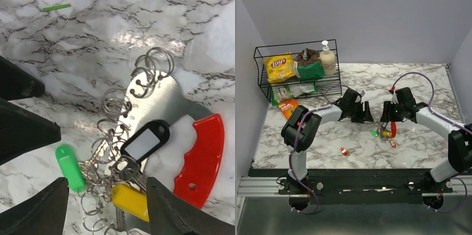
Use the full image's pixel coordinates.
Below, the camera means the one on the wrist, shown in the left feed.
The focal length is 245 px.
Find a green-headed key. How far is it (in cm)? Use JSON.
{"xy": [69, 166], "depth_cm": 23.4}
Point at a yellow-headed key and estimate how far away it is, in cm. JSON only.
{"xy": [130, 201], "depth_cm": 21.5}
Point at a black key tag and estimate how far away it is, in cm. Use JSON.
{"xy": [145, 141], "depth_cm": 19.6}
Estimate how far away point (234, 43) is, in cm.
16.1
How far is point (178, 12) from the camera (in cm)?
16.8
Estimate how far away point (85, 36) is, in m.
0.197
